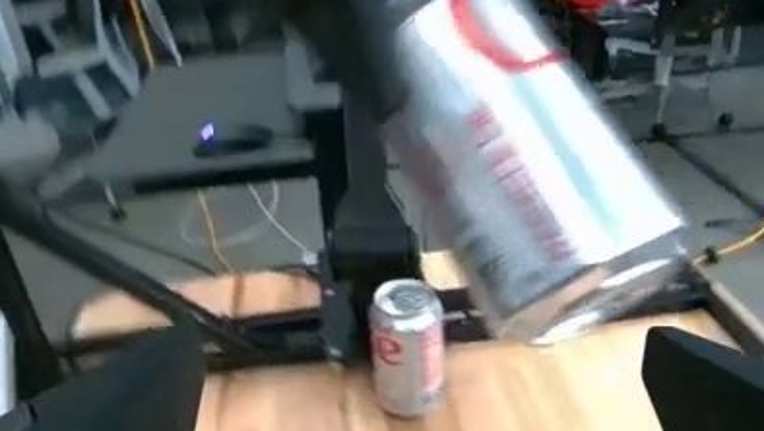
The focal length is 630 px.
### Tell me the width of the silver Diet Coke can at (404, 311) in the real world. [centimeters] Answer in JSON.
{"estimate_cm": 6.3}

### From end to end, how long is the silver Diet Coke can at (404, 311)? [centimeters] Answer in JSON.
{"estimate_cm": 13.1}

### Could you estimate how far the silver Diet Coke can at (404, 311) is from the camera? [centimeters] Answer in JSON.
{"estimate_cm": 55.0}

